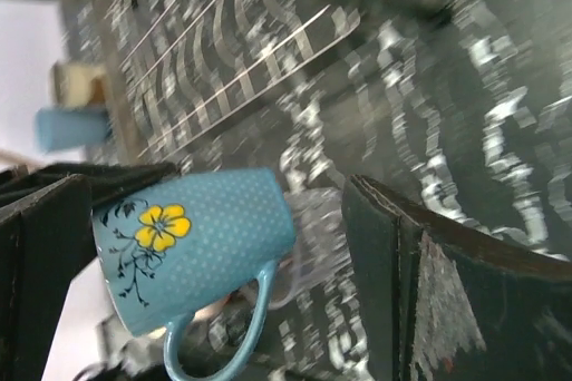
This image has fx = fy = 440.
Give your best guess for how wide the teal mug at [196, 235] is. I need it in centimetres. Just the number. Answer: 9.5
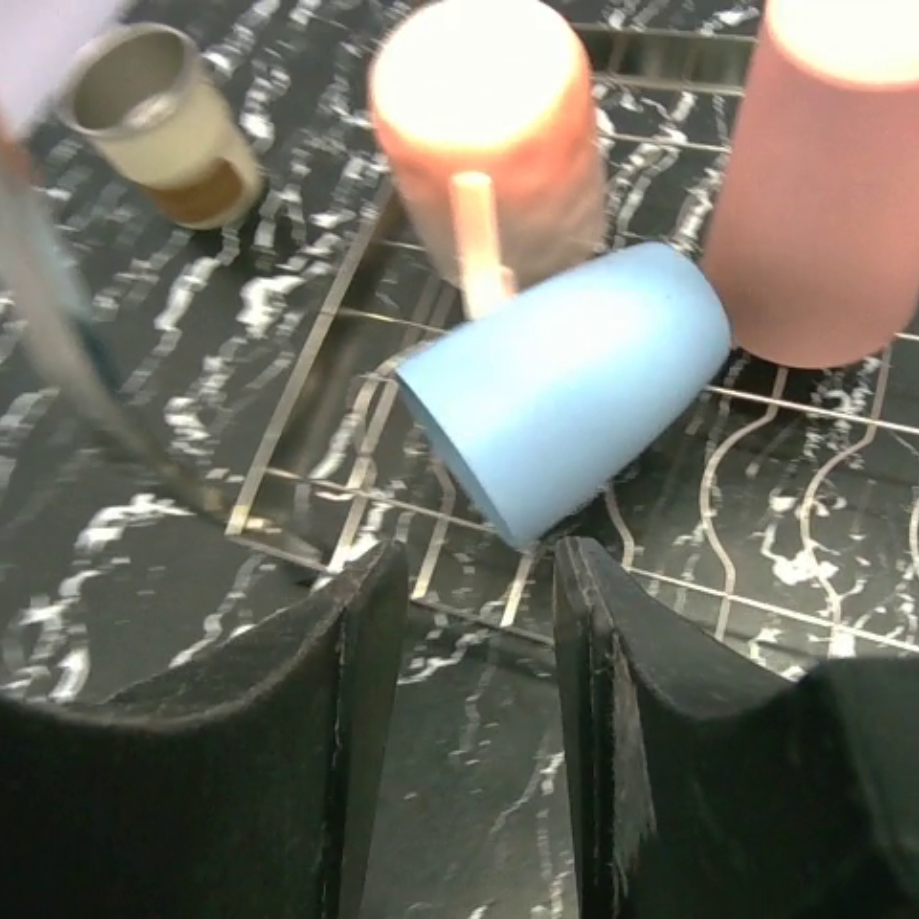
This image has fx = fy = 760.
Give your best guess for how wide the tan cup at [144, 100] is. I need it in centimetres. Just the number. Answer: 6.9
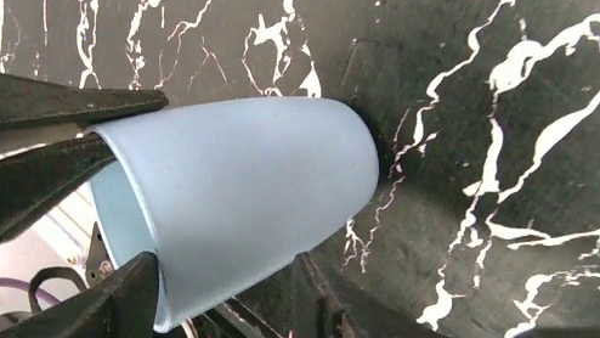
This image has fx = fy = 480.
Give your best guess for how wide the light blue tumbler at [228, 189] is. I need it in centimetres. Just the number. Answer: 6.6
